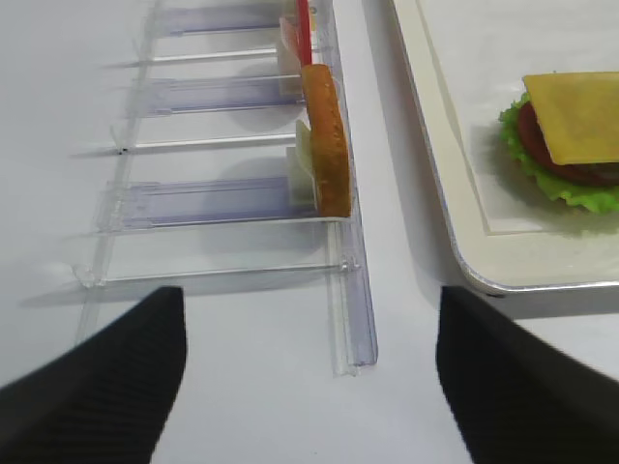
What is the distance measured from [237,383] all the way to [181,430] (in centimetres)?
3.8

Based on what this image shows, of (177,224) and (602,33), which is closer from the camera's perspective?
(177,224)

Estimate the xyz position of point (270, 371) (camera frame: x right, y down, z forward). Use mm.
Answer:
(-24, 95, 278)

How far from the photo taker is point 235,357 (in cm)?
28.4

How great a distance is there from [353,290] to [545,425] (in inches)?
9.23

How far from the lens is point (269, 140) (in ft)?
1.252

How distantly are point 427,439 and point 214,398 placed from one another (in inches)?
4.70

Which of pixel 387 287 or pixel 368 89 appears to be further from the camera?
pixel 368 89

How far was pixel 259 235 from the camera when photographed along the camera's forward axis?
13.04 inches

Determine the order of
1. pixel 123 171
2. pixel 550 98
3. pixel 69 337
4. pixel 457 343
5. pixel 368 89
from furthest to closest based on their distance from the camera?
pixel 368 89 → pixel 123 171 → pixel 550 98 → pixel 69 337 → pixel 457 343

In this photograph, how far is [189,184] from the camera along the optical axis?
360mm

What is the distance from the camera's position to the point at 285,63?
1.242ft

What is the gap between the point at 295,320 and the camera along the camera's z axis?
0.295m

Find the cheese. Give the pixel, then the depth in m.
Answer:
(576, 129), 0.306 m

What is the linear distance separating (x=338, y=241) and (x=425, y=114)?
13.8cm

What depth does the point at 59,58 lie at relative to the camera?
1.487ft

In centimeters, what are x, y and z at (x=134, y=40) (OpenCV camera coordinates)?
(-17.1, -16.6, 46.5)

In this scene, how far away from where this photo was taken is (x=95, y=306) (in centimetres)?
30.7
